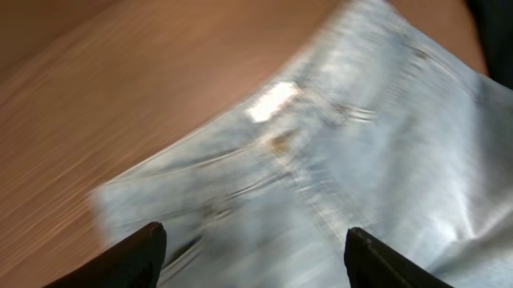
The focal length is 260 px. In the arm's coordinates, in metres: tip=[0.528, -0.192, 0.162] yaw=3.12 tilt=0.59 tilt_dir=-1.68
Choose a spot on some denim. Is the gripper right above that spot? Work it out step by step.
Denim: pixel (380, 155)
Spot straight below the gripper: (245, 200)
Offset right in the image ~ 0.141 m
Offset up in the image ~ 0.048 m
Image right, in the arm's axes = (cos(yaw), sin(yaw)) = (cos(3.12), sin(3.12)) = (-1.000, 0.022)
Image up, in the arm's axes = (-sin(yaw), cos(yaw)) = (-0.022, -1.000)
Move = offset right * image right + offset up * image up = 0.141 * (-1.000, 0.022) + 0.048 * (-0.022, -1.000) = (-0.142, -0.045) m
New position = tip + move = (0.528, -0.192) + (-0.142, -0.045) = (0.386, -0.237) m
Length of the move = sqrt((-0.142)**2 + (-0.045)**2) = 0.149 m
Lined up (within 0.02 m)? 0.149 >= 0.02, so no
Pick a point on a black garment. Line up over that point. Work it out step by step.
Black garment: pixel (499, 58)
Spot straight below the gripper: (245, 200)
Offset right in the image ~ 0.280 m
Offset up in the image ~ 0.158 m
Image right, in the arm's axes = (cos(yaw), sin(yaw)) = (cos(3.12), sin(3.12)) = (-1.000, 0.022)
Image up, in the arm's axes = (-sin(yaw), cos(yaw)) = (-0.022, -1.000)
Move = offset right * image right + offset up * image up = 0.280 * (-1.000, 0.022) + 0.158 * (-0.022, -1.000) = (-0.283, -0.152) m
New position = tip + move = (0.528, -0.192) + (-0.283, -0.152) = (0.245, -0.344) m
Length of the move = sqrt((-0.283)**2 + (-0.152)**2) = 0.321 m
Lined up already (within 0.02 m)? 0.321 >= 0.02, so no
